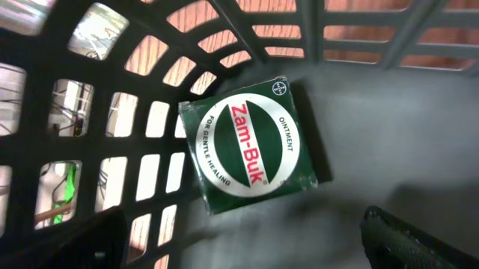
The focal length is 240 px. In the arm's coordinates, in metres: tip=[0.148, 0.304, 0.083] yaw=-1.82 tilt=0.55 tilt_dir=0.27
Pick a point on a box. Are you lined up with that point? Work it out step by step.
Box: at (248, 149)
Going straight down, the gripper lands at: (257, 200)
Gap right in the image ~ -0.006 m
Gap up in the image ~ 0.026 m
Image right, in the arm's axes = (cos(yaw), sin(yaw)) = (cos(-1.82), sin(-1.82)) = (-0.247, -0.969)
Image up, in the arm's axes = (-sin(yaw), cos(yaw)) = (0.969, -0.247)
Move = gap right * image right + gap up * image up = -0.006 * (-0.247, -0.969) + 0.026 * (0.969, -0.247) = (0.027, -0.001) m
Target = tip + move = (0.148, 0.304) + (0.027, -0.001) = (0.175, 0.303) m
Length of the move = sqrt(0.027**2 + (-0.001)**2) = 0.027 m
Lined up (within 0.02 m)? 0.027 >= 0.02, so no
